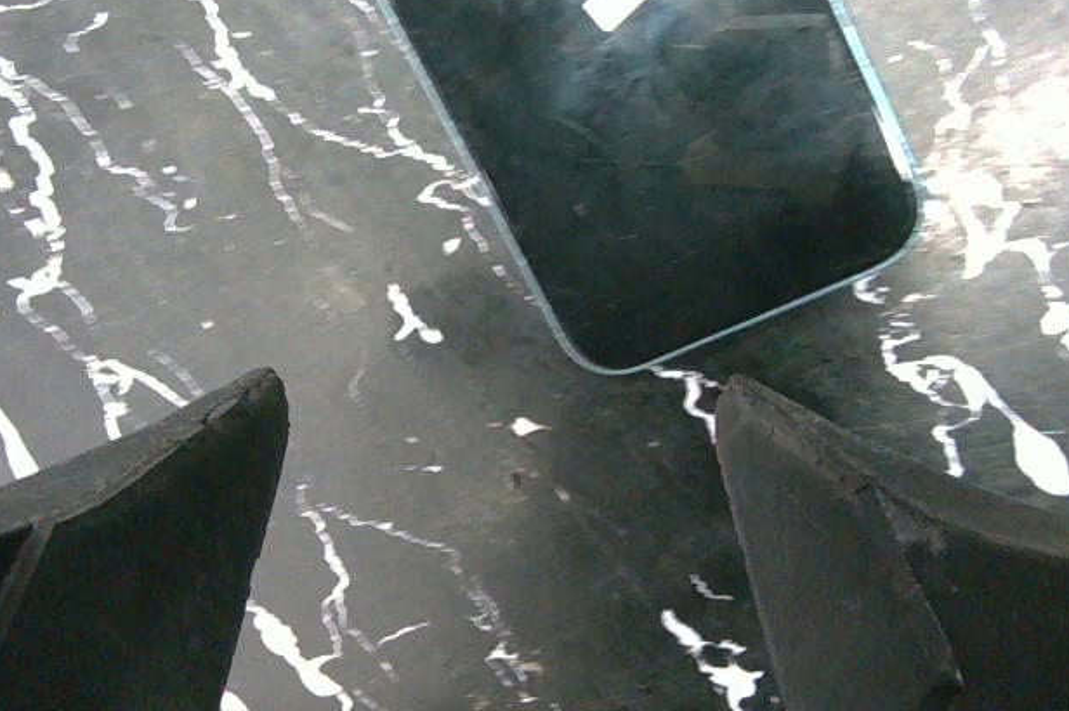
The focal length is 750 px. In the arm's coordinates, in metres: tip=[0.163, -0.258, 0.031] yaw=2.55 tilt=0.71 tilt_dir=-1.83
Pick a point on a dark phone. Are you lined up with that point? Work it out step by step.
Dark phone: pixel (656, 104)
Where the gripper would land if lowered vertically: (517, 370)
Gap right in the image ~ 0.028 m
Gap up in the image ~ 0.055 m
Image right, in the arm's axes = (cos(yaw), sin(yaw)) = (cos(2.55), sin(2.55)) = (-0.830, 0.558)
Image up, in the arm's axes = (-sin(yaw), cos(yaw)) = (-0.558, -0.830)
Move = gap right * image right + gap up * image up = 0.028 * (-0.830, 0.558) + 0.055 * (-0.558, -0.830) = (-0.054, -0.030) m
New position = tip + move = (0.163, -0.258) + (-0.054, -0.030) = (0.109, -0.288) m
Distance to move = sqrt((-0.054)**2 + (-0.030)**2) = 0.062 m
Lined up (within 0.02 m)? 0.062 >= 0.02, so no
